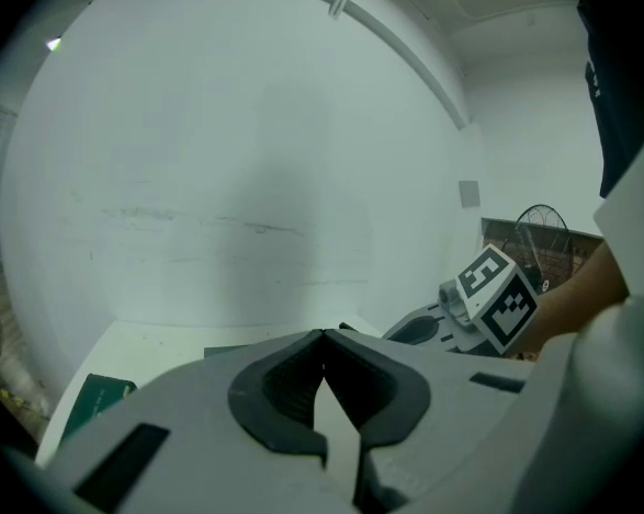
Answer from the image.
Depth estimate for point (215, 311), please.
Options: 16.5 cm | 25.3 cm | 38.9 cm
38.9 cm
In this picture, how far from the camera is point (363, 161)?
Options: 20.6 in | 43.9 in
20.6 in
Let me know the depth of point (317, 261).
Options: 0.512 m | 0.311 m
0.512 m
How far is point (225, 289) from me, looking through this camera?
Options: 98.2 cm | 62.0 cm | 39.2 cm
39.2 cm
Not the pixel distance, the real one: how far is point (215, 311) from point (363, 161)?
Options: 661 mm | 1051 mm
661 mm
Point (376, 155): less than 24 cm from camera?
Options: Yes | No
No
